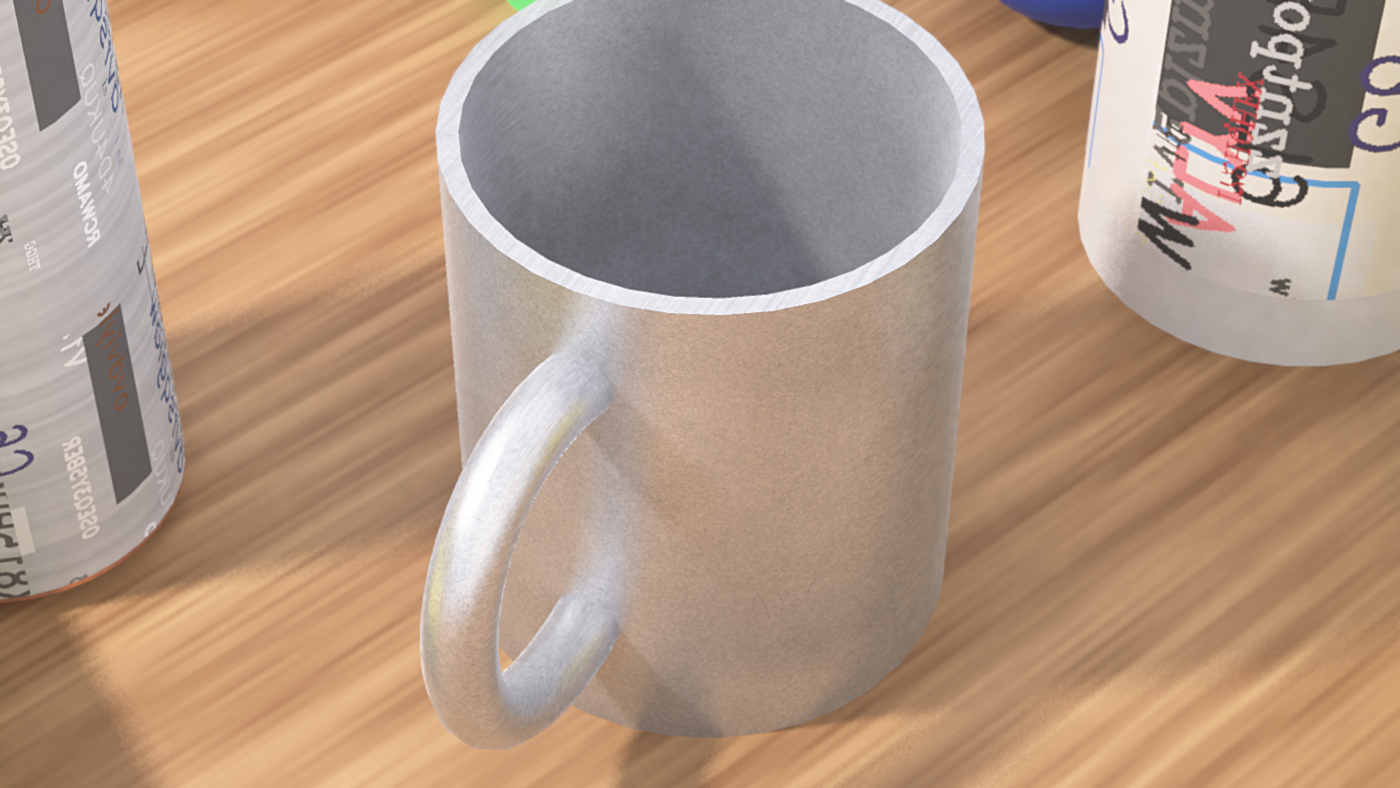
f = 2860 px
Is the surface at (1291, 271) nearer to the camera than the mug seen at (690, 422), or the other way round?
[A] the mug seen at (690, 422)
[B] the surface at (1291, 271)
A

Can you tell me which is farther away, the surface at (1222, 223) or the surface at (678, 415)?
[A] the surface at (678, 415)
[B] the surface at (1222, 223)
B

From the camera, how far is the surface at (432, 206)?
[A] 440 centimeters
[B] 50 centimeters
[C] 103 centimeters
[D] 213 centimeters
B

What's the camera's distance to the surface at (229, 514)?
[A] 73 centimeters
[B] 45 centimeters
B

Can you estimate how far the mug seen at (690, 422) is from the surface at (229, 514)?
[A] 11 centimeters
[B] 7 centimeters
A

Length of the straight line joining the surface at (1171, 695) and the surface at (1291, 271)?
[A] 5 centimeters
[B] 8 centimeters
B

